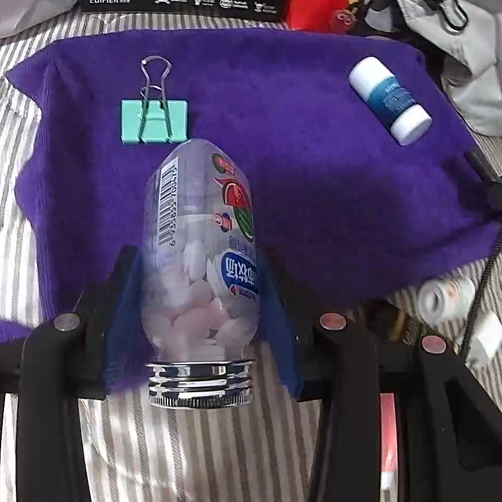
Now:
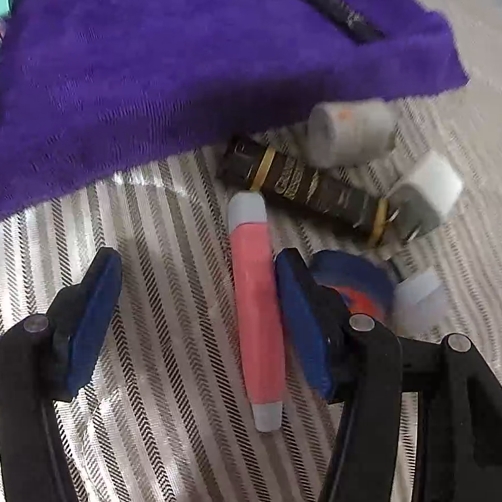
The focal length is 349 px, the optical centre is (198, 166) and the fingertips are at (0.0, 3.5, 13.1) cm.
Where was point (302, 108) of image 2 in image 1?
[419, 277]
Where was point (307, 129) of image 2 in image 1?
[419, 294]
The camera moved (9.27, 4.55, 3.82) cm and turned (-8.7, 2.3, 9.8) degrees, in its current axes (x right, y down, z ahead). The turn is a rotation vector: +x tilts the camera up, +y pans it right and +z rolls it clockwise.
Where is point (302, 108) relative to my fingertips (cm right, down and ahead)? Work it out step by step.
In image 1: (419, 277)
Lens distortion: too large to triangulate
Depth ≈ 15.1 cm
Right of the camera ≈ 4.7 cm
Down from the camera ≈ -2.6 cm
From the fingertips = (right, down, depth) − fingertips = (4.7, -2.6, 15.1) − (0.0, 3.5, 13.1) = (4.7, -6.1, 2.0) cm
Is that point where the fingertips would close? no
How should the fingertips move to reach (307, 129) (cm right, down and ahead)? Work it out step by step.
In image 1: (419, 294)
Lens distortion: too large to triangulate
Depth ≈ 15.5 cm
Right of the camera ≈ 5.0 cm
Down from the camera ≈ -1.7 cm
From the fingertips = (right, down, depth) − fingertips = (5.0, -1.7, 15.5) − (0.0, 3.5, 13.1) = (5.0, -5.2, 2.4) cm
Is that point where the fingertips would close? no
